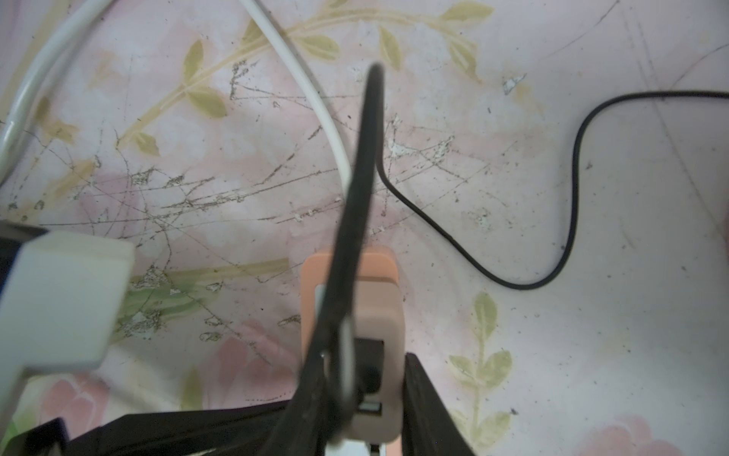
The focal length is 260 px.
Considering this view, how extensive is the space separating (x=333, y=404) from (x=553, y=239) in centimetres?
14.2

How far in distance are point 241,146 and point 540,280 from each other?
0.194 m

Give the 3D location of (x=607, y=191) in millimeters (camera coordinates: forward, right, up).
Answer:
(142, 137, 16)

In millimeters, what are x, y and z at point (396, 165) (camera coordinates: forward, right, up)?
(153, 22, 32)

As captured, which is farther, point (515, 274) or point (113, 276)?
point (515, 274)

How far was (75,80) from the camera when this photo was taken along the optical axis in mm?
173

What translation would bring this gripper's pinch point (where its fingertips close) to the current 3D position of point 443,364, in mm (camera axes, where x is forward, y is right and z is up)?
(56, 48, -27)

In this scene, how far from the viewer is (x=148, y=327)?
169mm

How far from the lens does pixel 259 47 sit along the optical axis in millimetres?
160

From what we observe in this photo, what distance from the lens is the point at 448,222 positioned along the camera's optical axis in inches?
5.91

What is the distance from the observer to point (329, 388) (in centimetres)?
8.0

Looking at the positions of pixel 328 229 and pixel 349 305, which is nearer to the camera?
pixel 349 305

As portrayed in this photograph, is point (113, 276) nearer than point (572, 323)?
Yes

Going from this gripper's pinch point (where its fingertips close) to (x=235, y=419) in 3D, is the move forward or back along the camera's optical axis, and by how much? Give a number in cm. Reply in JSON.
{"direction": "forward", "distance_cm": 1.8}

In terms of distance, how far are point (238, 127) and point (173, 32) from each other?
2.90 inches

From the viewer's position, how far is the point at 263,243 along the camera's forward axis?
16.1 cm

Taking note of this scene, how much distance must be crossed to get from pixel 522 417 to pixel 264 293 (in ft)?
0.549

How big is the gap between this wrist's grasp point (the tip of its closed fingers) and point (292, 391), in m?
0.091

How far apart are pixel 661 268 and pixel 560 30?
0.442 ft

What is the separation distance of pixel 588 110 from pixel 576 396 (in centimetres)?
15.0

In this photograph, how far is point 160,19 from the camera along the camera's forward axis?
0.546 feet

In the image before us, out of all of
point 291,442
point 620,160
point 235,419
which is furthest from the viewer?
point 620,160

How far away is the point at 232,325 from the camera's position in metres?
0.164

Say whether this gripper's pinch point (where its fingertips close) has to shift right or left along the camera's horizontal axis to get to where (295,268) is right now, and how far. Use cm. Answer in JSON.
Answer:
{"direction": "left", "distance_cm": 4.1}

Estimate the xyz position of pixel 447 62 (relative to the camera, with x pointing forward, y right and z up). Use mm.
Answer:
(149, 50, 88)

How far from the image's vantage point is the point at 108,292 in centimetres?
6.5

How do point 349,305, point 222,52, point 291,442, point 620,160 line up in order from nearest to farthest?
point 291,442 < point 349,305 < point 620,160 < point 222,52
